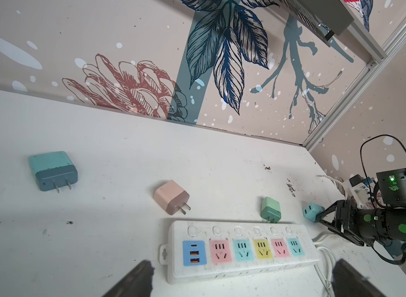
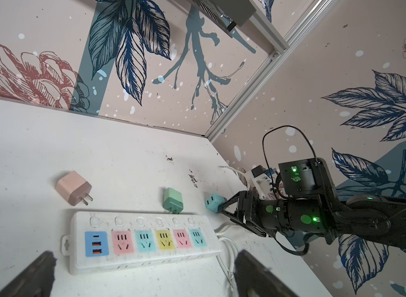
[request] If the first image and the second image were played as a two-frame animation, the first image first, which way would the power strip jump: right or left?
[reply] left
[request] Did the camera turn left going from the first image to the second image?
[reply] no
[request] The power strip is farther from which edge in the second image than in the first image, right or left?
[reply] right
